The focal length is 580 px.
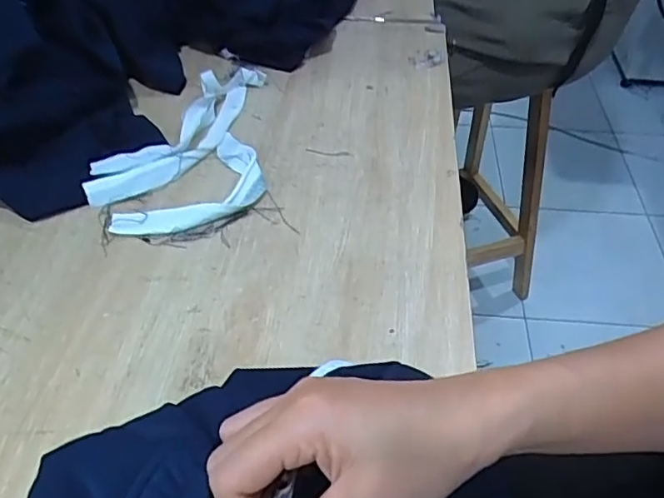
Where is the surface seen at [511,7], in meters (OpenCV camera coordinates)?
(0.239, -0.322, 0.768)

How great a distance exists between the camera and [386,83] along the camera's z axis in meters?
0.64

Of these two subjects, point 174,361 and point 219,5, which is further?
point 219,5

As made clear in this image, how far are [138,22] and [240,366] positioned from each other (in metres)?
0.40

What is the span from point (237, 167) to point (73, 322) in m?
0.20

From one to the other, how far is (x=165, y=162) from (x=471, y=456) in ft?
1.28

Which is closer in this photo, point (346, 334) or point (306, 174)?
point (346, 334)

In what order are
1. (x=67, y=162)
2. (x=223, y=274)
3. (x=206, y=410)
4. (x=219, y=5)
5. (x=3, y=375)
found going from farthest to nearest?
(x=219, y=5)
(x=67, y=162)
(x=223, y=274)
(x=3, y=375)
(x=206, y=410)

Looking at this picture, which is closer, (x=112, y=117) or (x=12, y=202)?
(x=12, y=202)

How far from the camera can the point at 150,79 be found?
0.62 meters

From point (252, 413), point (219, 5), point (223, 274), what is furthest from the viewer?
point (219, 5)

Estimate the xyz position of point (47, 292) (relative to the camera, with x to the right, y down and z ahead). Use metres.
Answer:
(-0.218, 0.034, 0.442)

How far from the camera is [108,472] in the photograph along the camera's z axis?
11.47 inches

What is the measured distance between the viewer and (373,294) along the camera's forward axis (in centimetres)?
44.9

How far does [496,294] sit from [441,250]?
1.00 m

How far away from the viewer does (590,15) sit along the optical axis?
2.764 feet

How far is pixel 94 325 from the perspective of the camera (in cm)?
42.4

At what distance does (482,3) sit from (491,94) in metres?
0.17

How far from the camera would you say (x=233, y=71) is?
63.9cm

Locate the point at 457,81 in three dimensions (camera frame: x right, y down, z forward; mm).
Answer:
(189, -252, 867)

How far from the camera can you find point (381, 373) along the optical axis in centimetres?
38.4

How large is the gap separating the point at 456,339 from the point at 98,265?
286 mm

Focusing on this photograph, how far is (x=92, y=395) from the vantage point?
15.20 inches
